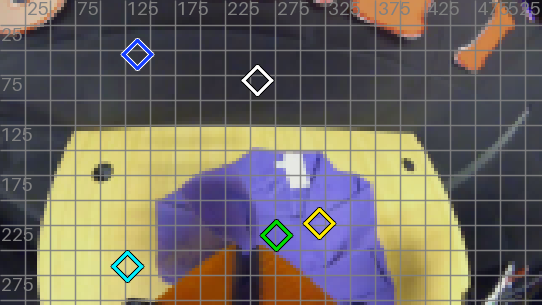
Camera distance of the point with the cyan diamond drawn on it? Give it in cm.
32.0 cm.
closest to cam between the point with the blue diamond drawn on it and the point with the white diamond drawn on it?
The point with the blue diamond drawn on it.
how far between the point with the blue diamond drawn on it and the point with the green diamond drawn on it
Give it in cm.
46.2 cm.
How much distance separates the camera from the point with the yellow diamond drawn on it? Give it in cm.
46.7 cm.
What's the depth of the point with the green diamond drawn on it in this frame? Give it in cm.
43.1 cm.
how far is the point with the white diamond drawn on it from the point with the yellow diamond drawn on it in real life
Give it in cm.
36.0 cm.
